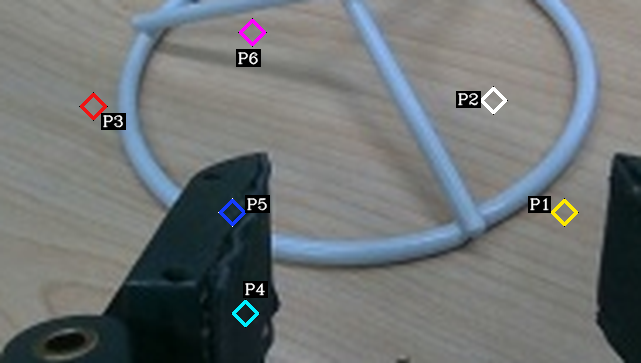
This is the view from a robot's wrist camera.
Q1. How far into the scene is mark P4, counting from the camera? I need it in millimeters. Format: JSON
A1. {"value_mm": 85}

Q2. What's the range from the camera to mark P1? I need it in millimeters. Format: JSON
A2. {"value_mm": 176}

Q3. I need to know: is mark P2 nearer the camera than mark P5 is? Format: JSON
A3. {"value": false}

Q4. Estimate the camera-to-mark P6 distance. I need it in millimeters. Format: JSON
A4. {"value_mm": 231}

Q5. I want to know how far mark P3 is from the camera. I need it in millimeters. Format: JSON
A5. {"value_mm": 216}

